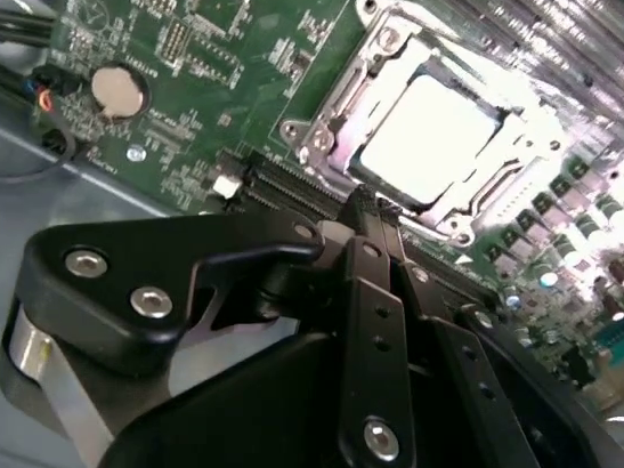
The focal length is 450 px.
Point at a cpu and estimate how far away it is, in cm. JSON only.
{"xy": [432, 138], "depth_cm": 17.9}
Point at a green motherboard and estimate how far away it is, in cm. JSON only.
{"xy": [197, 48], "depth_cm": 17.2}
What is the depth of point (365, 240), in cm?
12.5
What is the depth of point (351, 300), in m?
0.091
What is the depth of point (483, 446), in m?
0.069
